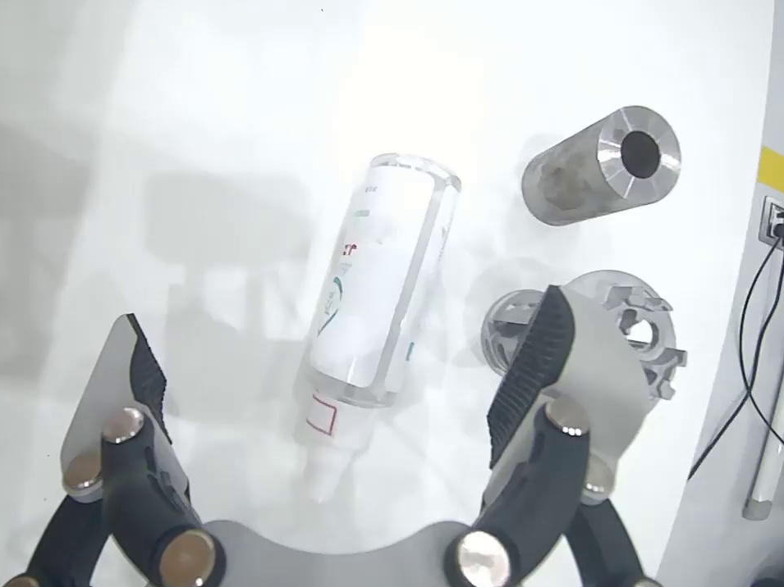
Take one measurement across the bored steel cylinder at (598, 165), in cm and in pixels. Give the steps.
True size ≈ 3.5 cm
Edges: (579, 131), (623, 210)
Size in the image = √((623 - 579)² + (210 - 131)²) = 90 px
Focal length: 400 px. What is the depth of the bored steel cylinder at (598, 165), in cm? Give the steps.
Depth = focal length × true size / size in the image = 400 × 3.5 / 90 = 15.6 cm
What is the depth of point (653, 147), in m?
0.145
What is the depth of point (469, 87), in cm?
18.8
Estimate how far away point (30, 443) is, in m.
0.164
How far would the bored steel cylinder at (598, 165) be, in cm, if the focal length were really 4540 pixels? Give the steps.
Depth = focal length × true size / size in the image = 4540 × 3.5 / 90 = 176.6 cm
